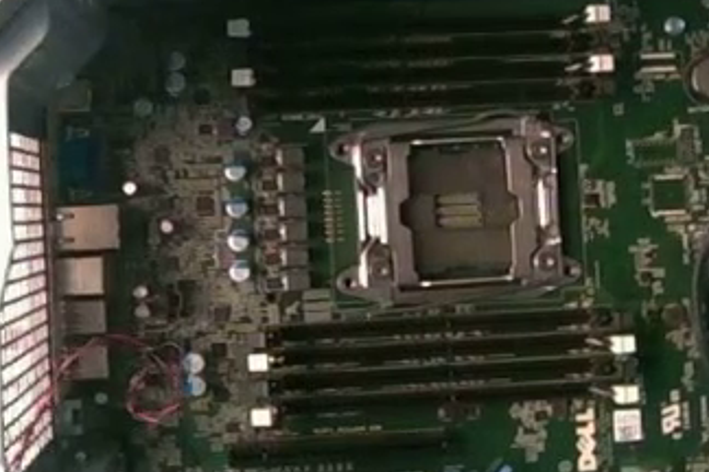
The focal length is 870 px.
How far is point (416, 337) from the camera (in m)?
0.359
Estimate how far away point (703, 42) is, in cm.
37.0
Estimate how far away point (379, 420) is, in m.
0.359
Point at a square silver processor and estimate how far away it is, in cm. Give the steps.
Pixel: (456, 199)
Edges: (359, 216), (556, 203)
Size in pixels = √((556 − 359)² + (216 − 203)²) = 197 px
True size ≈ 8.3 cm
Distance from the camera = focal length × true size ÷ size in pixels = 870 × 8.3 ÷ 197 = 36.7 cm
